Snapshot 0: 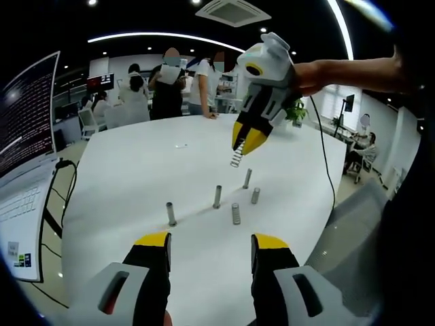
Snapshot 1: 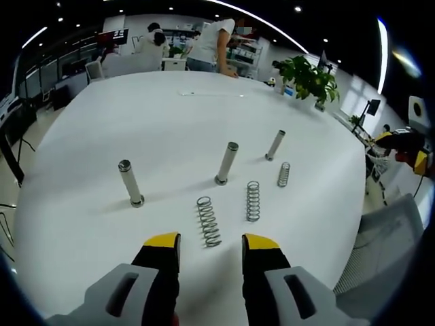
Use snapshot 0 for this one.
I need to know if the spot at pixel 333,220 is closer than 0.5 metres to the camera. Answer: yes
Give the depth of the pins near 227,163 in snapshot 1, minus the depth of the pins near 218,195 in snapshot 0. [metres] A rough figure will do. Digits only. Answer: -0.14
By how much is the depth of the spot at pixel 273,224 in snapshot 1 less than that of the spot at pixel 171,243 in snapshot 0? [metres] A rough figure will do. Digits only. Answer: 0.08
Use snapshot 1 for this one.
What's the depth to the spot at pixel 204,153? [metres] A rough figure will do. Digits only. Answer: 0.22
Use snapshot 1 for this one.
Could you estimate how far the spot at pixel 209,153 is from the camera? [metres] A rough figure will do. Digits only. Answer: 0.22
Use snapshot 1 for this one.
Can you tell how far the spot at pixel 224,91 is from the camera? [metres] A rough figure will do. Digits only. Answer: 0.52
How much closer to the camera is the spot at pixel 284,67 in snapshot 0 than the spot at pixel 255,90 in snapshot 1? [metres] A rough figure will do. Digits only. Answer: 0.57
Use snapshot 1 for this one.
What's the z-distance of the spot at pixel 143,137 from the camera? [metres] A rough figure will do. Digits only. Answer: 0.22
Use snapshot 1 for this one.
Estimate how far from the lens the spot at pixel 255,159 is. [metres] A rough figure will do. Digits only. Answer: 0.24
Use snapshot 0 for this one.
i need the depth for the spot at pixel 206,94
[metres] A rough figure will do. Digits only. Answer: 1.15
